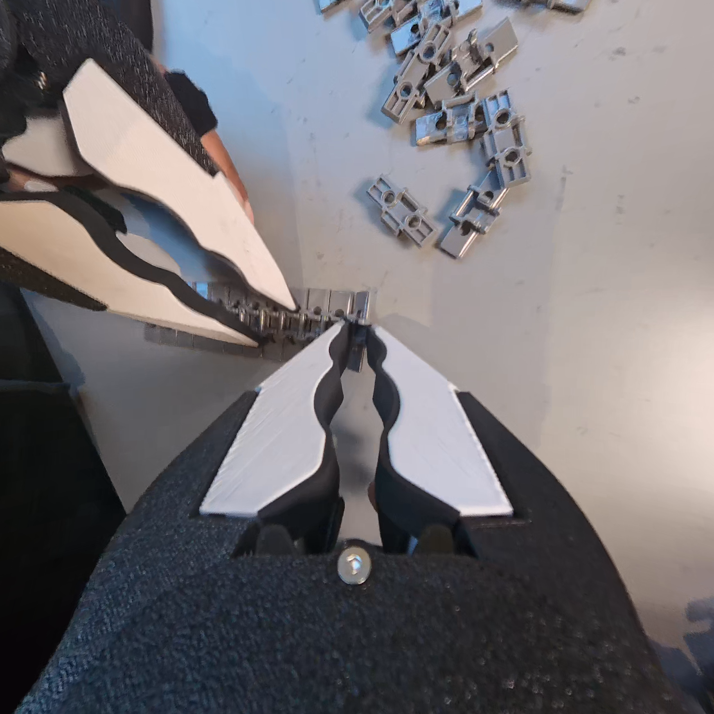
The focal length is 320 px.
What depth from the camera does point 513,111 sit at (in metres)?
0.127

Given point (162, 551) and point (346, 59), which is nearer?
point (162, 551)

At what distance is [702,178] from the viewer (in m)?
0.117

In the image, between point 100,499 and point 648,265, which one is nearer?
point 648,265

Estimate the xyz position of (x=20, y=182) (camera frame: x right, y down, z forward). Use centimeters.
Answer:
(-12.6, -6.5, 11.9)

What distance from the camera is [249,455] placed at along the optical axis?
7.5 cm

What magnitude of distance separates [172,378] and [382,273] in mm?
145

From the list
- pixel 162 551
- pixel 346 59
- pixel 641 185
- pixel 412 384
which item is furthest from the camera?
pixel 346 59

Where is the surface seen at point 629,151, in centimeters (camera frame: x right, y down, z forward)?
(10.5, -7.9, 12.3)

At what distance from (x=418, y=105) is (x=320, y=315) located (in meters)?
0.104

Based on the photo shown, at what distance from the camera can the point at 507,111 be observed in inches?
5.04

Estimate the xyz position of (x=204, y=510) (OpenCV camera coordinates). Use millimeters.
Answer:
(-31, 31, 63)

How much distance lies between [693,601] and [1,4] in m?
0.293

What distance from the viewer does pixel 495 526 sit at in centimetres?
6.1

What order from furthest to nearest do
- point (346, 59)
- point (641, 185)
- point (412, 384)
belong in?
point (346, 59)
point (641, 185)
point (412, 384)

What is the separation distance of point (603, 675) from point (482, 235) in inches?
5.49

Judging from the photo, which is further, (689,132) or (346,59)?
(346,59)

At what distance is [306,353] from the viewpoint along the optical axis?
0.370 feet

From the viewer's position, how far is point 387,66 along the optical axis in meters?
0.149

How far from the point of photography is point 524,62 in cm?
13.2

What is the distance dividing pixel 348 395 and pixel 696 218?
15.5 cm

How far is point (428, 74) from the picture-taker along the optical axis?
14.2cm

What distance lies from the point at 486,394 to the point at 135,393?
0.702 ft
